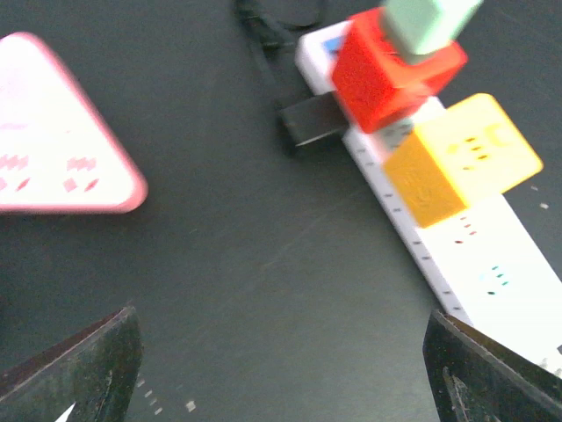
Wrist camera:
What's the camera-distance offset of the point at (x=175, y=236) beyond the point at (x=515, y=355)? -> 18 centimetres
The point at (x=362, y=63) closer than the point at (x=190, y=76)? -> yep
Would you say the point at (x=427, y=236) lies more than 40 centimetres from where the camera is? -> nope
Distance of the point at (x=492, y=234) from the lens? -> 26 centimetres
